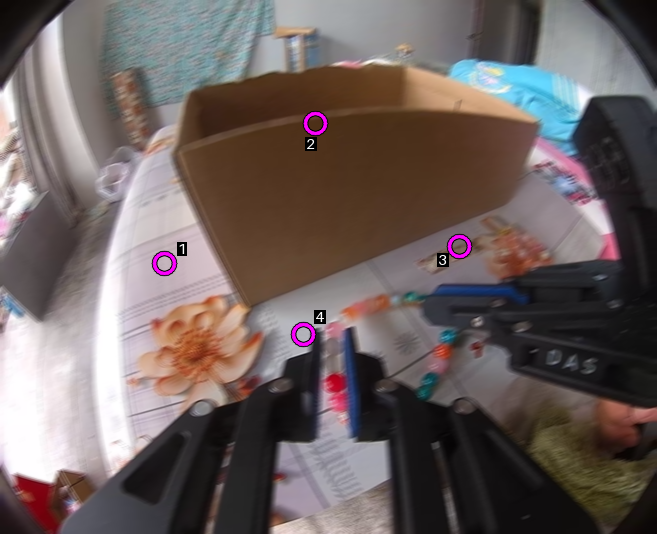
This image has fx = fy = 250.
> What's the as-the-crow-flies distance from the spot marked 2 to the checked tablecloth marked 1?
17.3 cm
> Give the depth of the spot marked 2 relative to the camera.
8.4 cm
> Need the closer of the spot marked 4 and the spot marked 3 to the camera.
The spot marked 4
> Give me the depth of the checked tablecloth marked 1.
18.2 cm
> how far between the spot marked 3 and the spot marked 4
14.5 cm
